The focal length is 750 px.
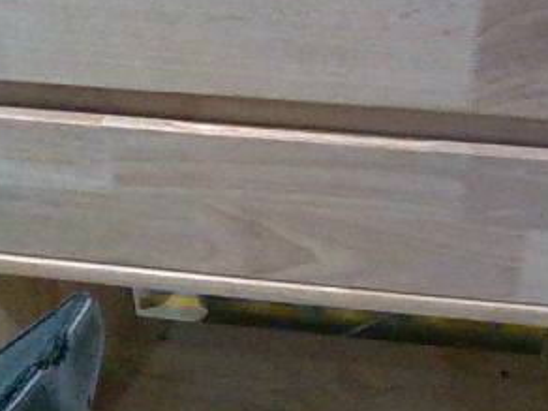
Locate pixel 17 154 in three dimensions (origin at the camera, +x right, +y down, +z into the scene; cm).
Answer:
(-18.7, -3.8, 56.4)

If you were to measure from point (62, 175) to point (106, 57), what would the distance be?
0.358 feet

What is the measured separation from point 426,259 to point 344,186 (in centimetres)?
8.6

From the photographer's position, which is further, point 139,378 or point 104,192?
point 139,378

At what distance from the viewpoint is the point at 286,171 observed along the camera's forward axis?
52.6 cm

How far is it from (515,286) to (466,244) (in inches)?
2.09

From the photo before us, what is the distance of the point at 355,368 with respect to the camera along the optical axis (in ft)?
3.26

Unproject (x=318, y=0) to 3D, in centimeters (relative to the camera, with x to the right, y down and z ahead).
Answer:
(2.7, -12.4, 44.8)

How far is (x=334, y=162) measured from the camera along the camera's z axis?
0.51 metres

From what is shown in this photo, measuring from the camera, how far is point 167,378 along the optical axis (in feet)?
3.25

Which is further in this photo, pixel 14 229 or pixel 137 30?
pixel 14 229

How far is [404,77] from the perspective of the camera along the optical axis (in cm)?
46.6

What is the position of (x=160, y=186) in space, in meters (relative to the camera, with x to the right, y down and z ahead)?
(-0.082, -0.014, 0.555)

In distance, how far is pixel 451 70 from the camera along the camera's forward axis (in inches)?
18.01

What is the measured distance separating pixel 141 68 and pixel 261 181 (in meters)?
0.11

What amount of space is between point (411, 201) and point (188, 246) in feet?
0.58

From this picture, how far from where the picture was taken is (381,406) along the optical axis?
94.0cm

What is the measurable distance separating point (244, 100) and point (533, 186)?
204mm

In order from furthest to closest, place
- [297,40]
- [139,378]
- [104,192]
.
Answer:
[139,378] > [104,192] > [297,40]

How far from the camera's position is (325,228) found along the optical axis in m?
0.55

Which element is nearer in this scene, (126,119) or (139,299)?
(126,119)

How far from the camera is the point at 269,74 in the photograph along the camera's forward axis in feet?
1.59

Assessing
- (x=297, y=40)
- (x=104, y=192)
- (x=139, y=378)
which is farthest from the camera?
(x=139, y=378)
